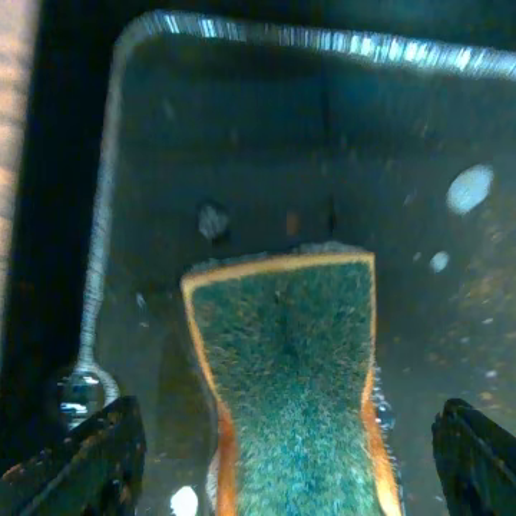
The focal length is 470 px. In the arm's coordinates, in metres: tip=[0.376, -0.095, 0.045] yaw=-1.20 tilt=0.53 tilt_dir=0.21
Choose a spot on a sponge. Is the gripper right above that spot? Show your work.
Sponge: at (278, 308)
Where the gripper would land: (277, 393)
Offset right in the picture ≈ 0.000 m
Offset up in the picture ≈ 0.022 m
Picture right, in the arm's axes = (cos(yaw), sin(yaw)) = (cos(-1.20), sin(-1.20)) = (0.362, -0.932)
Picture up, in the arm's axes = (-sin(yaw), cos(yaw)) = (0.932, 0.362)
Move = offset right × picture right + offset up × picture up = 0.000 × (0.362, -0.932) + 0.022 × (0.932, 0.362) = (0.021, 0.008) m
Target = tip + move = (0.376, -0.095) + (0.021, 0.008) = (0.397, -0.087) m
Distance to move = √(0.021² + 0.008²) = 0.022 m
Lined up (within 0.02 m)? 0.022 ≥ 0.02, so no
